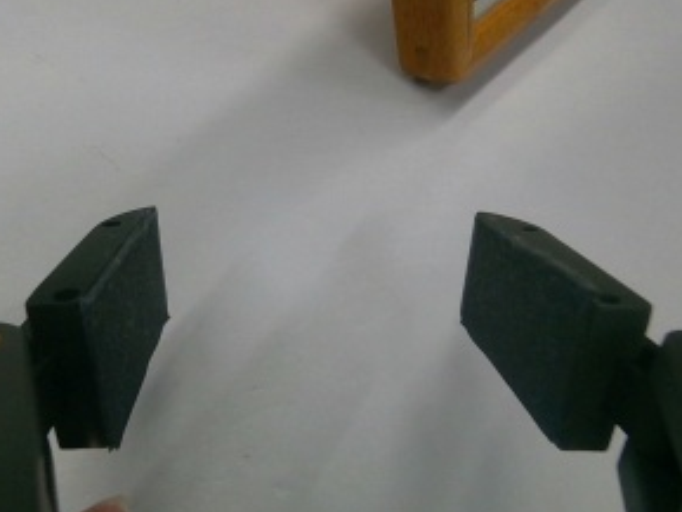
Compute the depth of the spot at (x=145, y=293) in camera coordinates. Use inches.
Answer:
~3.5 in
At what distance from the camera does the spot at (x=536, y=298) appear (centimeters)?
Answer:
~8.8 cm
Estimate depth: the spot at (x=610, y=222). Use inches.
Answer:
~6.3 in
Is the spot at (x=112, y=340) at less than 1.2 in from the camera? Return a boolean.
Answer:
False
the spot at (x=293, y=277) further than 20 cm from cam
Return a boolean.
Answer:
False
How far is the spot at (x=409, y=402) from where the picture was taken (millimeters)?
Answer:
~121 mm
